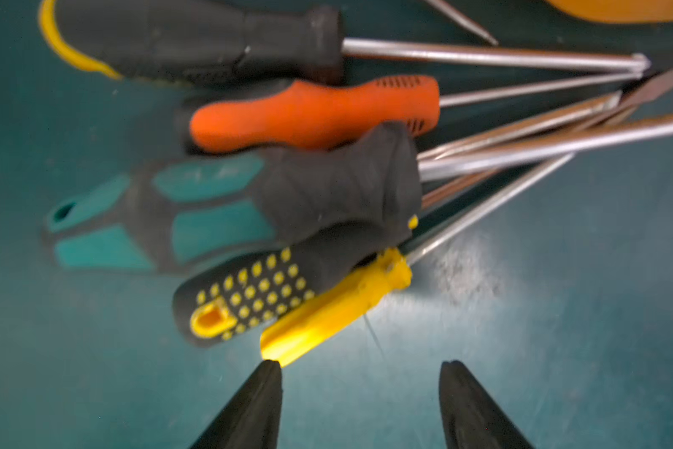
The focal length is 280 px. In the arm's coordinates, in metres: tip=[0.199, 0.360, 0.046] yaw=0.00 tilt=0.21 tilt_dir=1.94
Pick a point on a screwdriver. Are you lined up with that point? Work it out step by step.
Screwdriver: at (125, 29)
Where the gripper would land: (356, 309)
Error right in the picture ≈ -0.064 m
Error up in the picture ≈ 0.100 m
Picture right, in the arm's axes = (cos(yaw), sin(yaw)) = (cos(0.00), sin(0.00)) = (1.000, 0.000)
Picture up, in the arm's axes = (-sin(yaw), cos(yaw)) = (0.000, 1.000)
Move = error right × picture right + error up × picture up = -0.064 × (1.000, 0.000) + 0.100 × (0.000, 1.000) = (-0.064, 0.100) m
Goal = tip + move = (0.199, 0.360) + (-0.064, 0.100) = (0.135, 0.460) m
Length of the move = √((-0.064)² + 0.100²) = 0.119 m
Lined up (within 0.02 m)? 0.119 ≥ 0.02, so no
